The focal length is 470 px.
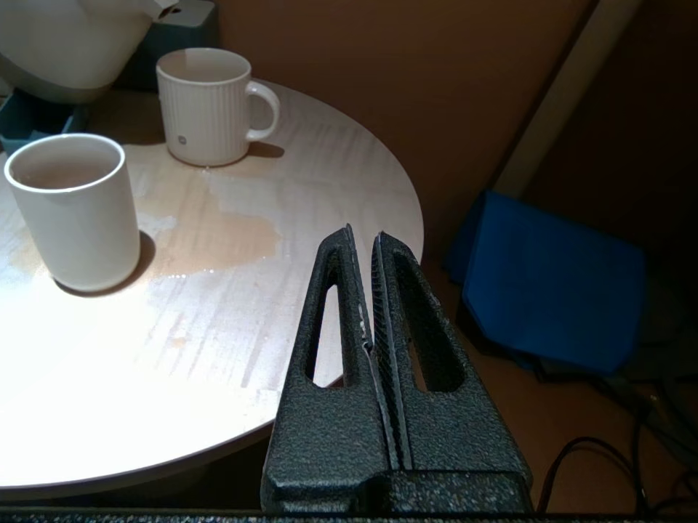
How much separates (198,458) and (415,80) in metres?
0.644

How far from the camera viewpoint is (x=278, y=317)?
36.8 cm

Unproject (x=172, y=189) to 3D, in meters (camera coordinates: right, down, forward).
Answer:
(-0.184, -0.075, 0.474)

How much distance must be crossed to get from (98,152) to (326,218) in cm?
21.2

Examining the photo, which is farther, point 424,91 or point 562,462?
point 424,91

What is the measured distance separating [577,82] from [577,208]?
0.218 meters

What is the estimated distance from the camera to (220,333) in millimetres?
349

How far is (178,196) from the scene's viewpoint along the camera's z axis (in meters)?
0.467

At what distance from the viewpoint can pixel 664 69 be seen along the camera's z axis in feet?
2.149

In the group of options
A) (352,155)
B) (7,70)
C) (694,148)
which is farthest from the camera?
(694,148)

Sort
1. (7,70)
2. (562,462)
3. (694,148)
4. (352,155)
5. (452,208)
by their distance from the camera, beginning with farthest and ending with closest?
1. (452,208)
2. (694,148)
3. (562,462)
4. (352,155)
5. (7,70)

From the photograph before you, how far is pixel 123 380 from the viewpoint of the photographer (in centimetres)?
31.0

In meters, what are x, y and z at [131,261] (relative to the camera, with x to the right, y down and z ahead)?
(-0.175, 0.000, 0.366)

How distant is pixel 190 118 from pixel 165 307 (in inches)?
8.38

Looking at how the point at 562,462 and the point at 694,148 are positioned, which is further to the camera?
the point at 694,148

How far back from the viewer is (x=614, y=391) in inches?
27.91

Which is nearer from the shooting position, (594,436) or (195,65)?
(195,65)

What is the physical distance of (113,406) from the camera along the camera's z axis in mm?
295

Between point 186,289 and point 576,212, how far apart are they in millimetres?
709

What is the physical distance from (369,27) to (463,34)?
139mm

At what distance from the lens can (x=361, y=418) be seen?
0.080 metres

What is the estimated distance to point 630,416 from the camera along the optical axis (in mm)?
697

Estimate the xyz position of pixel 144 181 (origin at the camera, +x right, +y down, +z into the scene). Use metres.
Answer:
(-0.215, -0.084, 0.478)
